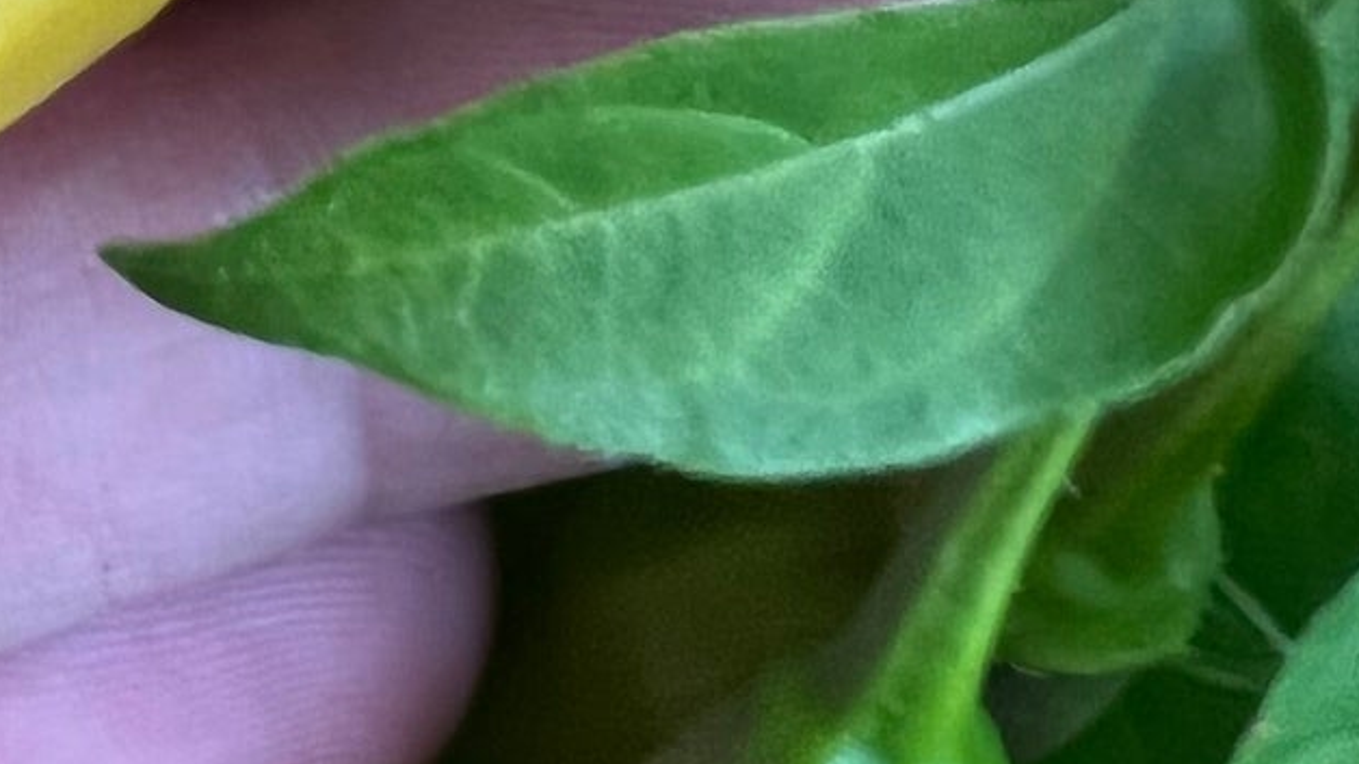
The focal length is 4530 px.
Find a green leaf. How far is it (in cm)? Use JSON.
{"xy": [812, 219], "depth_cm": 12.5}
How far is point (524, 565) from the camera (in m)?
0.214
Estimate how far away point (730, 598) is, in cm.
18.5
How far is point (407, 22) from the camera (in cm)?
20.3
